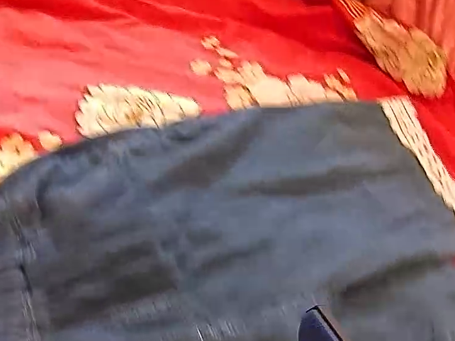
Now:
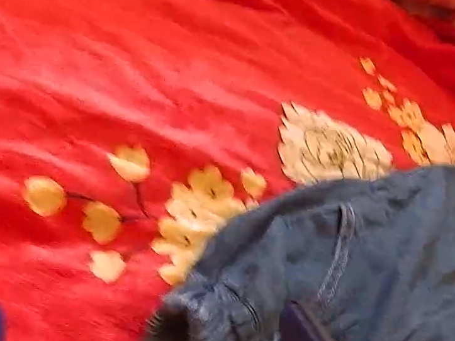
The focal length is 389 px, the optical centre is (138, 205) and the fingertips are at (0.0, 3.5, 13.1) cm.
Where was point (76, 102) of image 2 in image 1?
out of view
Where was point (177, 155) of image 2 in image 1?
out of view
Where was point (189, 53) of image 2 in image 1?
[26, 64]
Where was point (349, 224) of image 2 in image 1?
[113, 156]
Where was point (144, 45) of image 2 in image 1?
out of view
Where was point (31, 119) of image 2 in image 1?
out of view
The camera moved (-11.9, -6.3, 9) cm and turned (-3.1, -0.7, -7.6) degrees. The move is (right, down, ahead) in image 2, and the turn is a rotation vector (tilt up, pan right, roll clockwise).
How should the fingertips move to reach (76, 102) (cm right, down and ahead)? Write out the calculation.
Same point in image 1: out of view, so can't triangulate
Estimated depth ≈ 18.8 cm
Right of the camera ≈ -3.1 cm
Down from the camera ≈ -5.2 cm
From the fingertips = (right, down, depth) − fingertips = (-3.1, -5.2, 18.8) − (0.0, 3.5, 13.1) = (-3.1, -8.7, 5.7) cm
Between the fingers? no
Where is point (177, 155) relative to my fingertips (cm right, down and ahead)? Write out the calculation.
Same point in image 1: out of view, so can't triangulate
Estimated depth ≈ 19.4 cm
Right of the camera = (x − centre x) × depth ÷ focal length = (177 − 138) × 19.4 ÷ 389 = 1.9 cm
Down from the camera = (y − centre y) × depth ÷ focal length = (155 − 205) × 19.4 ÷ 389 = -2.5 cm
From the fingertips = (right, down, depth) − fingertips = (1.9, -2.5, 19.4) − (0.0, 3.5, 13.1) = (1.9, -6.0, 6.3) cm
Between the fingers? no
